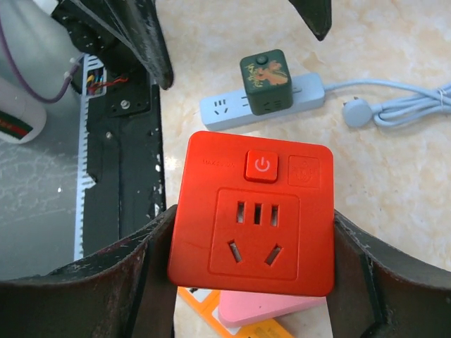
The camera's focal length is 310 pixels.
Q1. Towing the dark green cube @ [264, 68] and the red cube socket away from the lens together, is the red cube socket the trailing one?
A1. Yes.

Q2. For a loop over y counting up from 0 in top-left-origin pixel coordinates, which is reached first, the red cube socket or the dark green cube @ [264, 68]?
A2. The dark green cube.

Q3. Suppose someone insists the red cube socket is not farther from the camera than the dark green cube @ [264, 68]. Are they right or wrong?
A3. Right.

